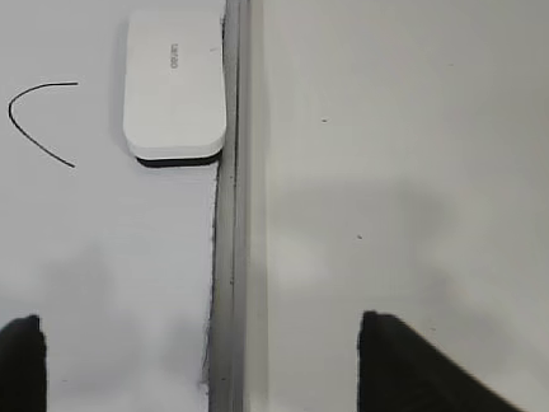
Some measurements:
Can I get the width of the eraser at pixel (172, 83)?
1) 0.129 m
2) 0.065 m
2)
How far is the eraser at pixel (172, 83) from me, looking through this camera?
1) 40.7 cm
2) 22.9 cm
1)
